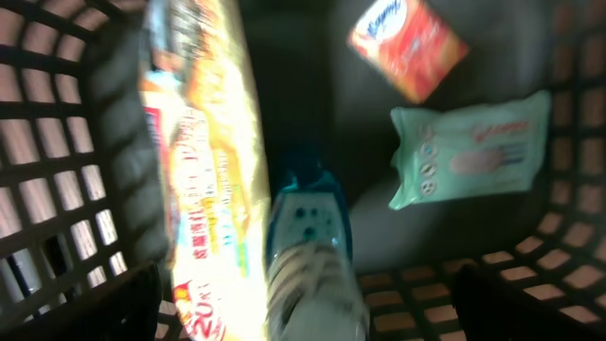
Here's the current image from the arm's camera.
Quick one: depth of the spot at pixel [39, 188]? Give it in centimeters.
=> 18.2
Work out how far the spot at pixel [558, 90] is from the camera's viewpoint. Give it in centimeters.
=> 23.6
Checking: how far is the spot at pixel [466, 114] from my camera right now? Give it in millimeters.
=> 235
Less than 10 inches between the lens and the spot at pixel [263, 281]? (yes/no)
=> yes
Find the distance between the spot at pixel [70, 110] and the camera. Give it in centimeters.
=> 21.1
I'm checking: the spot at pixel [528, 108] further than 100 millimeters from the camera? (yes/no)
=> yes
